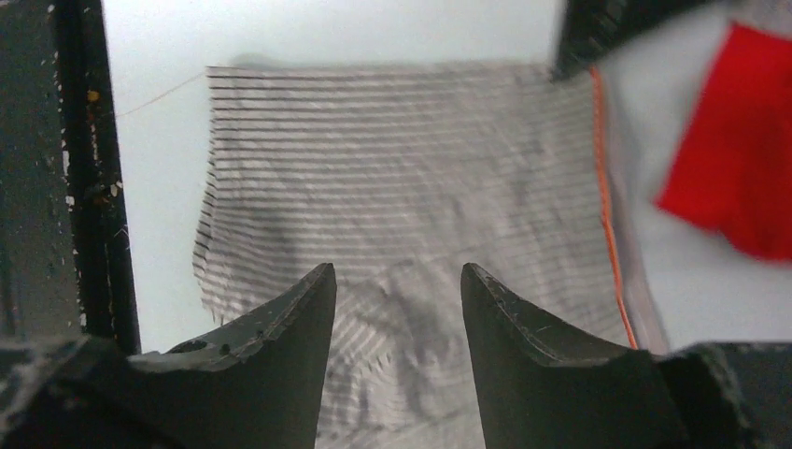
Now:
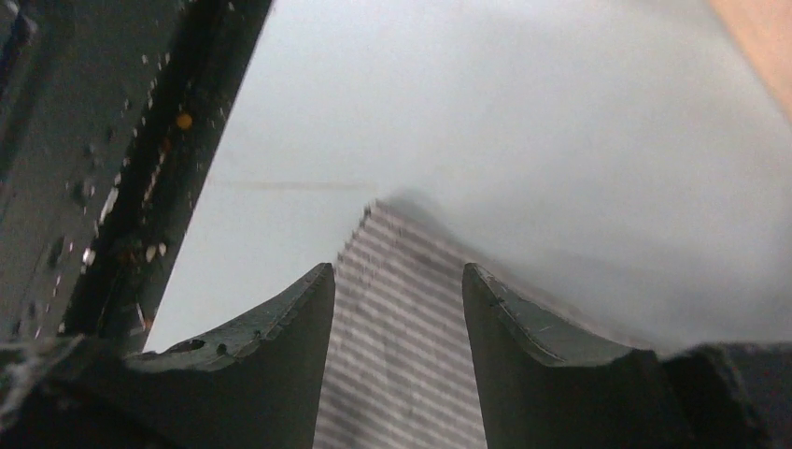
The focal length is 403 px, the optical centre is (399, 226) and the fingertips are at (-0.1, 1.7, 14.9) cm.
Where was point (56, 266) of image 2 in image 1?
[54, 216]
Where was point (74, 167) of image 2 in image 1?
[35, 152]
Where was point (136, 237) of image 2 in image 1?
[100, 184]
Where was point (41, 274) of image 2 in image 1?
[47, 224]
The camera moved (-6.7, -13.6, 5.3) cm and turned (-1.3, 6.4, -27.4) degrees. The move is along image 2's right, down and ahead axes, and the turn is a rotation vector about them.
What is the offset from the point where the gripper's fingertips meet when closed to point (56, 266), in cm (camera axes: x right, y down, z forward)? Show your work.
In image 1: (54, 216)
Lens distortion: small
Without the rotation = (54, 216) rotated by (1.3, -6.4, 27.4) degrees = (19, 19)
Shift in y = 19 − 266 = -247 px
Pixels from centre = 19 − 226 = -207 px
Depth = (focal length × move down − pixels from centre × move ahead) ÷ shift = (403 × (-13.6) − (-207) × 5.3) ÷ (-247) = (-5480.8 − (-1097.1)) ÷ (-247) = -4383.7 ÷ (-247) = 17.7 cm
Right of the camera ≈ -15.3 cm
Down from the camera ≈ 1.8 cm
From the fingertips = (right, down, depth) − fingertips = (-15.3, 1.8, 17.7) − (-0.1, 1.7, 14.9) = (-15.2, 0.1, 2.8) cm
Between the fingers? no
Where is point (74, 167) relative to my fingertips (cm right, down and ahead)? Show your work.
In image 1: (35, 152)
Lens distortion: small
Without the rotation = (35, 152) rotated by (1.3, -6.4, 27.4) degrees = (32, -56)
Shift in y = -56 − 167 = -223 px
Pixels from centre = -56 − 226 = -282 px
Depth = (focal length × move down − pixels from centre × move ahead) ÷ shift = (403 × (-13.6) − (-282) × 5.3) ÷ (-223) = (-5480.8 − (-1494.6)) ÷ (-223) = -3986.2 ÷ (-223) = 17.9 cm
Right of the camera ≈ -14.7 cm
Down from the camera ≈ -2.6 cm
From the fingertips = (right, down, depth) − fingertips = (-14.7, -2.6, 17.9) − (-0.1, 1.7, 14.9) = (-14.6, -4.3, 3.0) cm
Between the fingers? no
